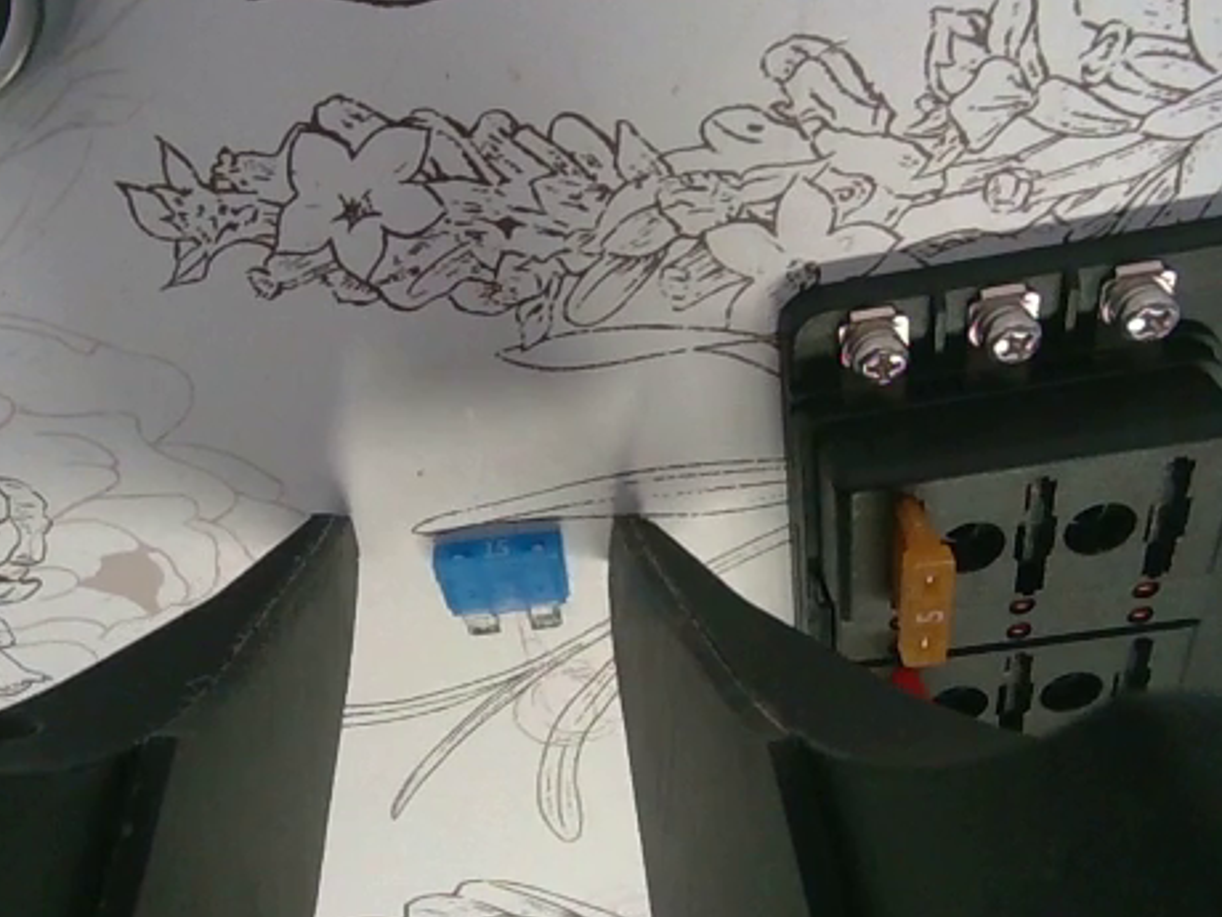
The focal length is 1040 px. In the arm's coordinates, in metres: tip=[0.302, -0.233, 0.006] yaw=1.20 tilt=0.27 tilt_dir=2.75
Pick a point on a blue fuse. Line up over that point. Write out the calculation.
Blue fuse: at (498, 572)
Spot straight below the gripper: (446, 526)
Offset right in the image ≈ 0.007 m
Offset up in the image ≈ -0.007 m
Image right, in the arm's axes = (cos(yaw), sin(yaw)) = (cos(1.20), sin(1.20)) = (0.362, 0.932)
Image up, in the arm's axes = (-sin(yaw), cos(yaw)) = (-0.932, 0.362)
Move = offset right × image right + offset up × image up = 0.007 × (0.362, 0.932) + (-0.007) × (-0.932, 0.362) = (0.009, 0.004) m
Goal = tip + move = (0.302, -0.233) + (0.009, 0.004) = (0.311, -0.229) m
Distance to move = √(0.009² + 0.004²) = 0.010 m
Lined up to begin with (within 0.02 m)? 0.010 < 0.02, so yes
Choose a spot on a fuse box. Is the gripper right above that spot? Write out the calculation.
Fuse box: at (1047, 487)
Spot straight below the gripper: (446, 526)
Offset right in the image ≈ 0.071 m
Offset up in the image ≈ 0.023 m
Image right, in the arm's axes = (cos(yaw), sin(yaw)) = (cos(1.20), sin(1.20)) = (0.362, 0.932)
Image up, in the arm's axes = (-sin(yaw), cos(yaw)) = (-0.932, 0.362)
Move = offset right × image right + offset up × image up = 0.071 × (0.362, 0.932) + 0.023 × (-0.932, 0.362) = (0.004, 0.074) m
Goal = tip + move = (0.302, -0.233) + (0.004, 0.074) = (0.306, -0.159) m
Distance to move = √(0.004² + 0.074²) = 0.074 m
Lined up (within 0.02 m)? 0.074 ≥ 0.02, so no
